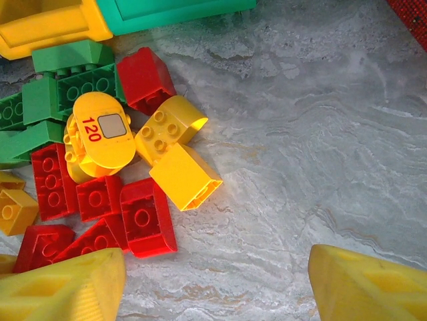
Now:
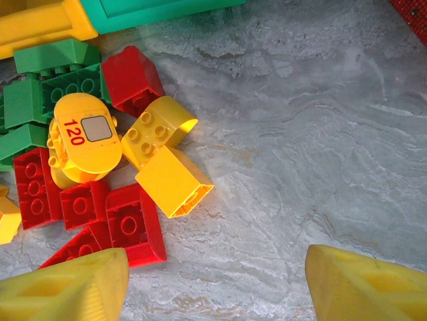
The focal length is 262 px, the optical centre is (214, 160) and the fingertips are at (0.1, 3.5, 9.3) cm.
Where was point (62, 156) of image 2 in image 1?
[79, 151]
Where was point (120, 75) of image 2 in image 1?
[135, 75]
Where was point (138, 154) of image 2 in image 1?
[151, 150]
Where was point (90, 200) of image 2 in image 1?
[105, 193]
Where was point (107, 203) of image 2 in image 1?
[121, 197]
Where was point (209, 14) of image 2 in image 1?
[219, 17]
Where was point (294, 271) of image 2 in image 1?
[298, 262]
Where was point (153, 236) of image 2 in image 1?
[165, 228]
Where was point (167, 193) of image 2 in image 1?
[179, 188]
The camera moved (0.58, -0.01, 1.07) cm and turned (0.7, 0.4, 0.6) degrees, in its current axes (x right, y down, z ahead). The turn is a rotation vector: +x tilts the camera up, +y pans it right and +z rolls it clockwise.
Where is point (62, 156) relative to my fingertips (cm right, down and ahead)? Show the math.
Same point in image 1: (79, 151)
Lens distortion: small
Corrected for the turn = (79, 151) rotated by (-0.7, -0.4, -0.6) degrees = (77, 156)
Shift in x = 77 - 62 = 15 px
Pixels from centre = 77 - 214 = -137 px
Depth = (focal length · move right - pixels from centre · move ahead) / shift = (262 · 0.58 - (-137) · 1.07) / 15 = (151.96 - (-146.59)) / 15 = 298.55 / 15 = 19.9 cm
Right of the camera ≈ -11.7 cm
Down from the camera ≈ -0.4 cm
From the fingertips = (right, down, depth) - fingertips = (-11.7, -0.4, 19.9) - (0.1, 3.5, 9.3) = (-11.8, -3.9, 10.6) cm
Is that point where the fingertips would close? no
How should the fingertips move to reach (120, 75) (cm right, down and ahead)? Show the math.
Same point in image 1: (135, 75)
Lens distortion: small
Corrected for the turn = (135, 75) rotated by (-0.7, -0.4, -0.6) degrees = (132, 79)
Shift in x = 132 - 120 = 12 px
Pixels from centre = 132 - 214 = -82 px
Depth = (focal length · move right - pixels from centre · move ahead) / shift = (262 · 0.58 - (-82) · 1.07) / 12 = (151.96 - (-87.74)) / 12 = 239.7 / 12 = 20.0 cm
Right of the camera = (x - centre x) · depth / focal length = (120 - 214) · 20.0 / 262 = -7.2 cm
Down from the camera = (y - centre y) · depth / focal length = (75 - 160) · 20.0 / 262 = -6.5 cm
From the fingertips = (right, down, depth) - fingertips = (-7.2, -6.5, 20.0) - (0.1, 3.5, 9.3) = (-7.3, -10.0, 10.7) cm
Is that point where the fingertips would close? no
